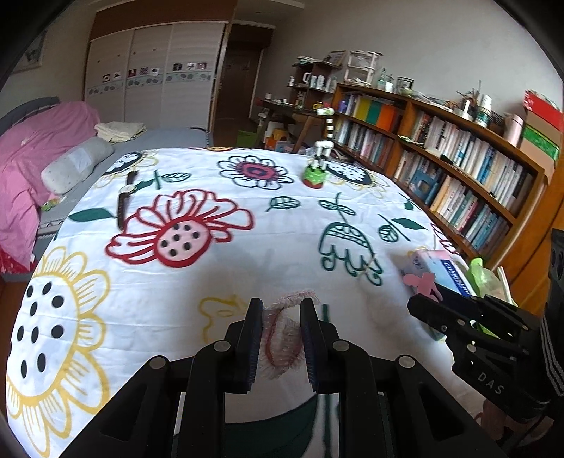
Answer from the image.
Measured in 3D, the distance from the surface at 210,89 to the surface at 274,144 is one hundred fifty-one centimetres.
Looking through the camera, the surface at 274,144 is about two hundred fifty-one centimetres away.
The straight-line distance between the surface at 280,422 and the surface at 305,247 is twenty centimetres.
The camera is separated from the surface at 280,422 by thirteen centimetres.
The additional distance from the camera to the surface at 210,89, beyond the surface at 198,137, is eighty-eight centimetres.
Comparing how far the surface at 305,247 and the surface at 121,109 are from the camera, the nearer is the surface at 305,247.
